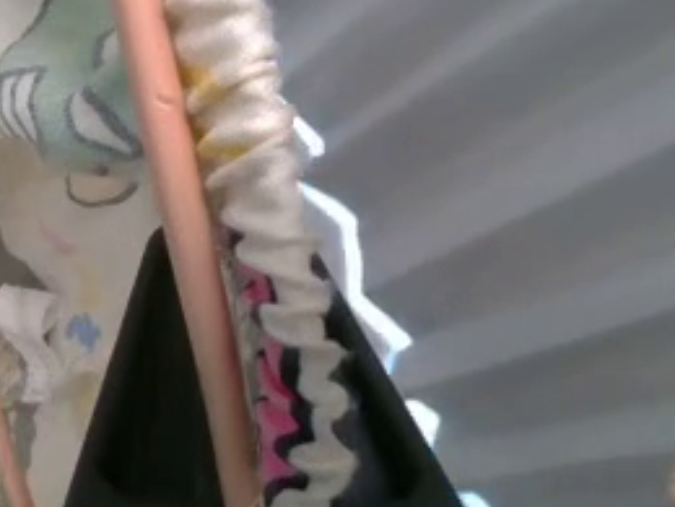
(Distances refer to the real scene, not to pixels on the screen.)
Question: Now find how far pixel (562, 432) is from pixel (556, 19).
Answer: Around 1.8 feet.

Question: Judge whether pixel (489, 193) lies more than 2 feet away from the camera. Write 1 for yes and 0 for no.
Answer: 1

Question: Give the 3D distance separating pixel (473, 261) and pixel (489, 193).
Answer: Around 0.3 feet.

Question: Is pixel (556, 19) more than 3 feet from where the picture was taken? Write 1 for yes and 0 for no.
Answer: 1

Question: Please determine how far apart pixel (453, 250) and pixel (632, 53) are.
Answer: Around 1.2 feet.

